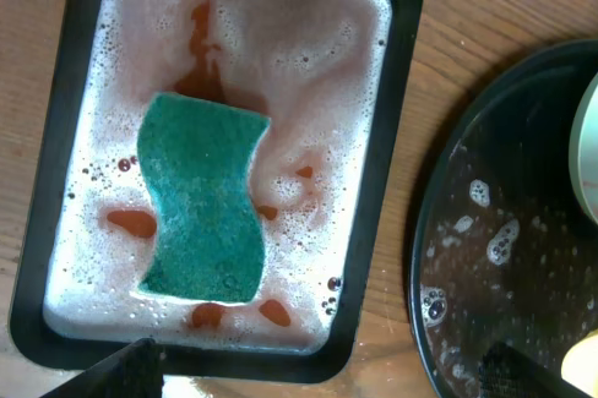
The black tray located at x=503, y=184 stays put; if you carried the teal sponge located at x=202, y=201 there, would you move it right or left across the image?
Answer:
right
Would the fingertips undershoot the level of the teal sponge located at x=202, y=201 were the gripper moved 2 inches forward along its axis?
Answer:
yes
